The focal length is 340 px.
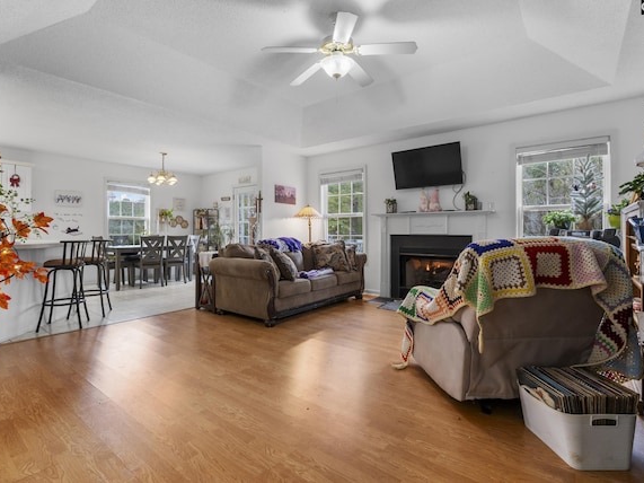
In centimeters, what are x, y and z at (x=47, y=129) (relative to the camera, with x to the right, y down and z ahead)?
(-393, -160, 469)

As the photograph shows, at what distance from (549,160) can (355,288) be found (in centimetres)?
293

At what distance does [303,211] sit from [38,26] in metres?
3.92

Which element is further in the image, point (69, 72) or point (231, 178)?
point (231, 178)

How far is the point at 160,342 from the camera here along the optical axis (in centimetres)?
310

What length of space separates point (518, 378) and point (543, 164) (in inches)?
133

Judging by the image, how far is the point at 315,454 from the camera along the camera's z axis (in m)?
1.58

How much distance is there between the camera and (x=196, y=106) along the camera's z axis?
410cm

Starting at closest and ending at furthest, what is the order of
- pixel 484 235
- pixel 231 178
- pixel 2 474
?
pixel 2 474, pixel 484 235, pixel 231 178

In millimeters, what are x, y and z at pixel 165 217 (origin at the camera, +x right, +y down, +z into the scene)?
(-3685, -567, 7804)

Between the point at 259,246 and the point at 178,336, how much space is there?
1.44m

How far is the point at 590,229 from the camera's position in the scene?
3601 mm

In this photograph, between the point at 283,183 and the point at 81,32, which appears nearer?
the point at 81,32

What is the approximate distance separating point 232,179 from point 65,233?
3.44 meters

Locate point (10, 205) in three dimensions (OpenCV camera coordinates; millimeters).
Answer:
(-5391, -613, 5646)

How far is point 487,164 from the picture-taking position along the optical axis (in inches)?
181

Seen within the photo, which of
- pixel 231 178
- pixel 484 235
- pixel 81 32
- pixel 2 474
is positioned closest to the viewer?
pixel 2 474

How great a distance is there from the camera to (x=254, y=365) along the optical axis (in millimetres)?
2610

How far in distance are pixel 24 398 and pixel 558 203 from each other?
17.6 ft

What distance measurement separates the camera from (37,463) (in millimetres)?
1466

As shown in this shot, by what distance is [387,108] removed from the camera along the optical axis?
4680 mm

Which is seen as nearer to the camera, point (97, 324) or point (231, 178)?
point (97, 324)

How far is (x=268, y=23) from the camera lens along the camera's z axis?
10.1 feet
